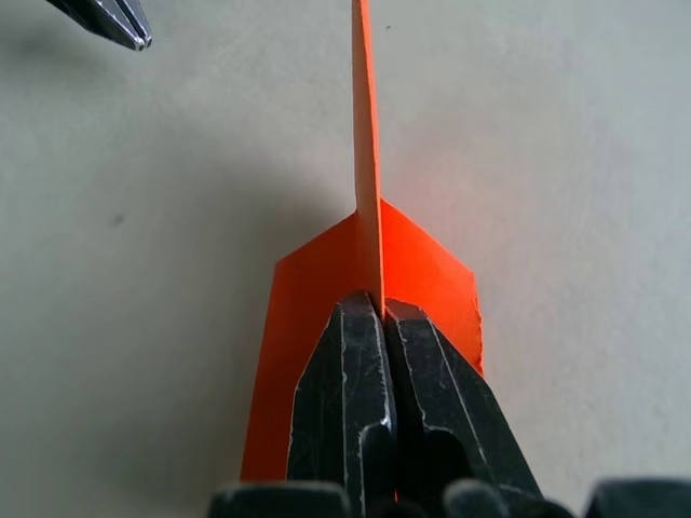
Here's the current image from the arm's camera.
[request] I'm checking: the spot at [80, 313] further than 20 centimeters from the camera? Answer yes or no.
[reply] no
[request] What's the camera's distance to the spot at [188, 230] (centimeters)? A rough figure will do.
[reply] 15 centimeters
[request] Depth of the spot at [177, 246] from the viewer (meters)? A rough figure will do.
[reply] 0.14 meters
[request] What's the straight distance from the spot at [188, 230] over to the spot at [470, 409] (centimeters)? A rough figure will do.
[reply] 12 centimeters
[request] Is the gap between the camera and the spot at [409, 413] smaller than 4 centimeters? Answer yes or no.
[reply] no
